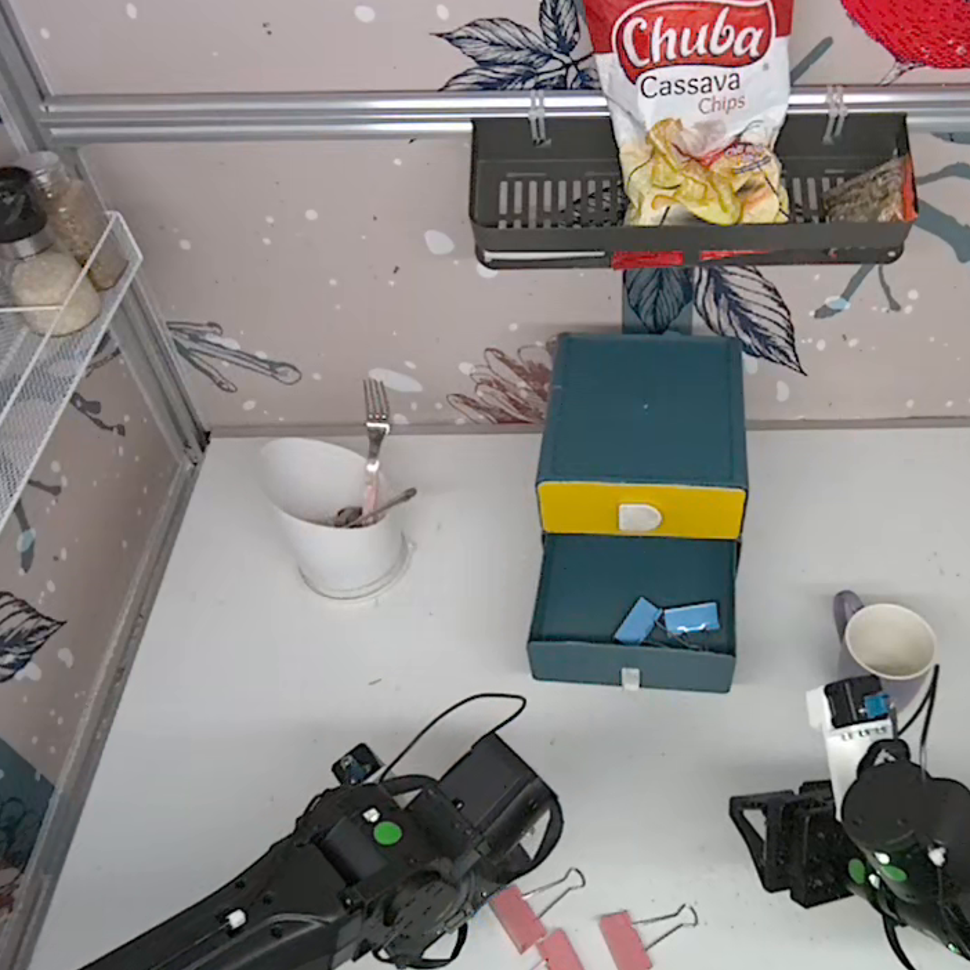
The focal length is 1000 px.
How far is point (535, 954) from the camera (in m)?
0.839
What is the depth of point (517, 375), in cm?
122.6
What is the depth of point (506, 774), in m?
0.632
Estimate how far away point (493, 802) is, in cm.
61.9
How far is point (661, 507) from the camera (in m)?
0.894
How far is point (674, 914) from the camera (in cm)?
85.8
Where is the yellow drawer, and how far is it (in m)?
(578, 509), 0.901 m
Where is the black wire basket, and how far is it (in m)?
(850, 210), 0.913 m
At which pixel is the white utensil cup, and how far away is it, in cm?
(364, 552), 102.6 cm
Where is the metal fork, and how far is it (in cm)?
(379, 401), 104.3 cm
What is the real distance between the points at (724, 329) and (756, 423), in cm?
13.2
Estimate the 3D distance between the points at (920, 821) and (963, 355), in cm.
81.2
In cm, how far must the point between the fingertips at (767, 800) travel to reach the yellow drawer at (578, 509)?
30.2
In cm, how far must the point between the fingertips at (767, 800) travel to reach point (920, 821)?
23.1
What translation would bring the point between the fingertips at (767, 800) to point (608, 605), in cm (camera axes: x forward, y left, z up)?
19.1, 12.2, 12.9
